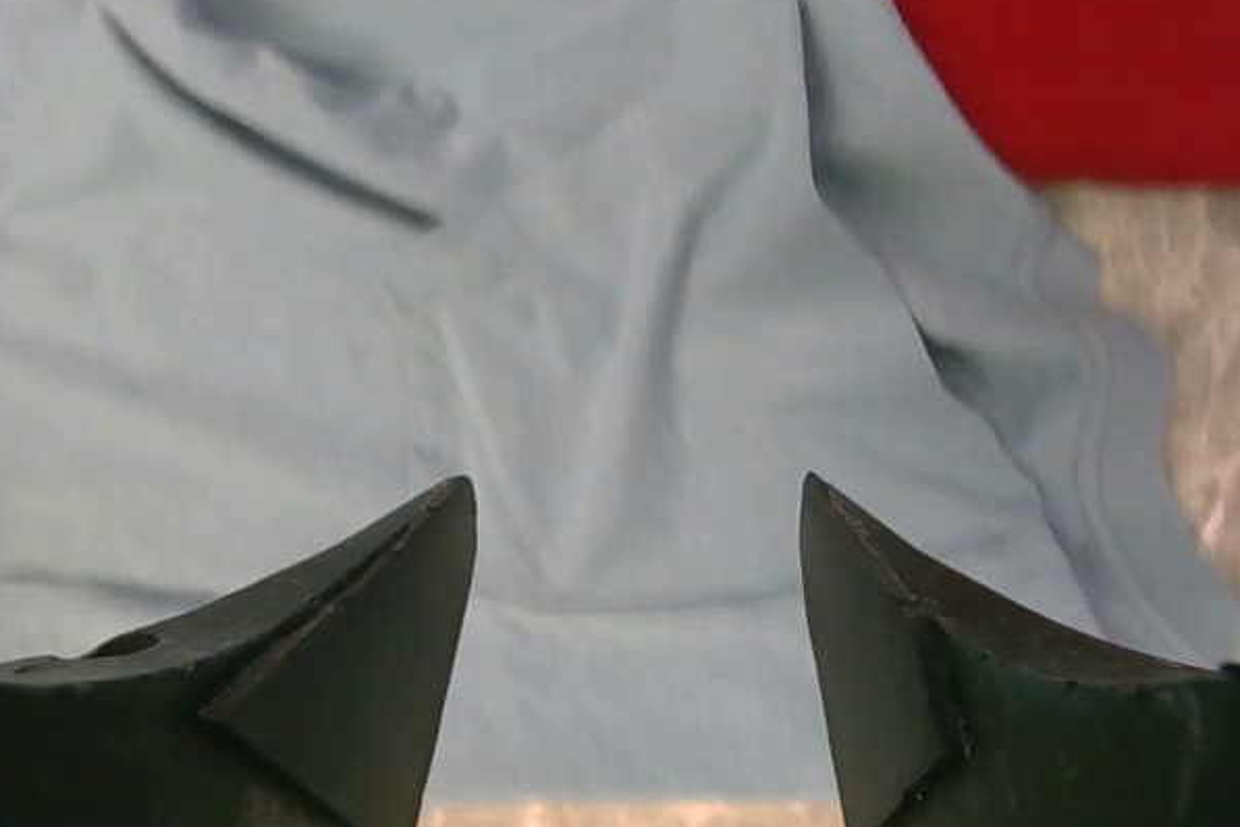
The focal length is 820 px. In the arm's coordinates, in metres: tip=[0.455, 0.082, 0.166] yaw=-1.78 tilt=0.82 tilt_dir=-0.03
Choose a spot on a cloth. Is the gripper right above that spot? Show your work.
Cloth: pixel (597, 208)
Spot straight below the gripper: (730, 417)
Error right in the image ≈ -0.049 m
Error up in the image ≈ 0.076 m
Image right, in the arm's axes = (cos(yaw), sin(yaw)) = (cos(-1.78), sin(-1.78)) = (-0.208, -0.978)
Image up, in the arm's axes = (-sin(yaw), cos(yaw)) = (0.978, -0.208)
Move = error right × image right + error up × image up = -0.049 × (-0.208, -0.978) + 0.076 × (0.978, -0.208) = (0.085, 0.032) m
Target = tip + move = (0.455, 0.082) + (0.085, 0.032) = (0.540, 0.114) m
Length of the move = √(0.085² + 0.032²) = 0.091 m
Lined up (within 0.02 m)? 0.091 ≥ 0.02, so no
